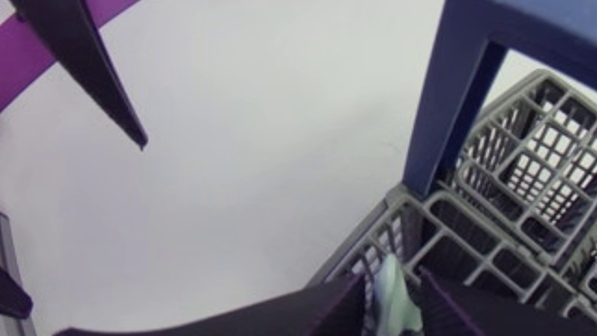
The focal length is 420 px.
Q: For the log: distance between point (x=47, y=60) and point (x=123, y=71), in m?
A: 0.149 meters
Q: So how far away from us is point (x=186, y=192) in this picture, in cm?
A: 30.5 centimeters
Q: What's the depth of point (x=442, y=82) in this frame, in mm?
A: 85 millimeters
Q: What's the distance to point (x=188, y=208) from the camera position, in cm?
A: 29.8 centimeters
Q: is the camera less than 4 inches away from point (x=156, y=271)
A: no
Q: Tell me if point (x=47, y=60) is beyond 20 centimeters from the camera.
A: yes
